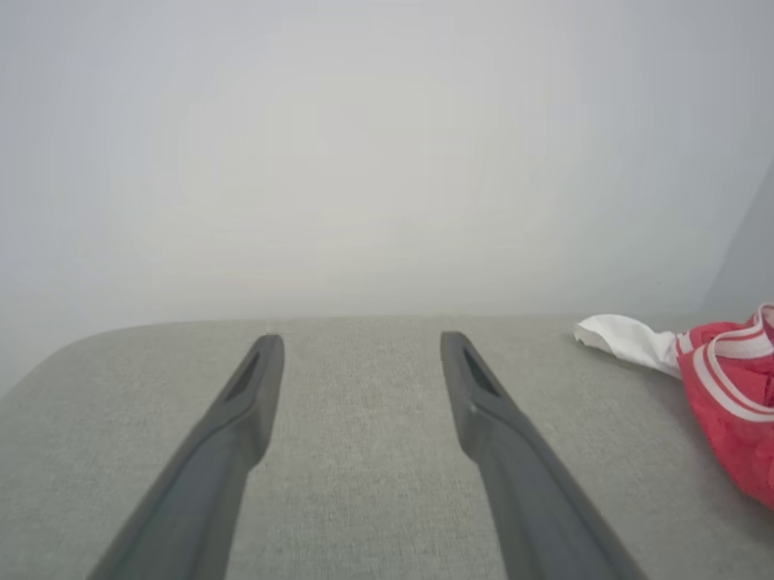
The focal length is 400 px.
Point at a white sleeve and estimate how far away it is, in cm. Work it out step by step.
Pixel: (611, 333)
Edges: (624, 360), (638, 320)
Size in the image = √((638 - 624)² + (360 - 320)²) = 42 px
Physical size ≈ 3.9 cm
Depth = focal length × physical size / size in the image = 400 × 3.9 / 42 = 37.1 cm
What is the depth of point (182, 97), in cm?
48.4
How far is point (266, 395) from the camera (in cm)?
8.7
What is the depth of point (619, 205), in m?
0.609
